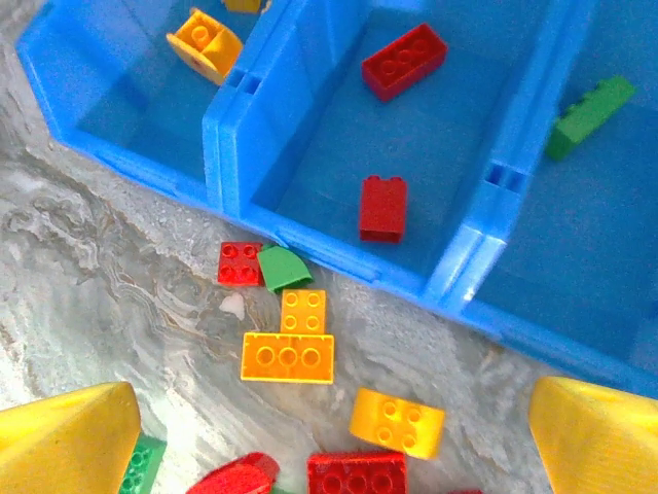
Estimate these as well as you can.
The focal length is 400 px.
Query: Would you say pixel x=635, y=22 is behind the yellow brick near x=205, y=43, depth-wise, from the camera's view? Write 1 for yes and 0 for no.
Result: 0
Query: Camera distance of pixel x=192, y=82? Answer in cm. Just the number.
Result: 36.0
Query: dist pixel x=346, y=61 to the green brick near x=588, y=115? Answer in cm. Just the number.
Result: 19.0
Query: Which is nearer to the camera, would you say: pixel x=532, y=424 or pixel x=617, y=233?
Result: pixel x=532, y=424
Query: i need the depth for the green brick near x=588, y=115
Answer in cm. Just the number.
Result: 28.6
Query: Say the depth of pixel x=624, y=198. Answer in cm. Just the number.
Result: 30.2
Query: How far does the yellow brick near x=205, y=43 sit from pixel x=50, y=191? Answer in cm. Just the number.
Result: 18.9
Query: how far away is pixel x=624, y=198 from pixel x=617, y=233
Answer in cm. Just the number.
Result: 2.9
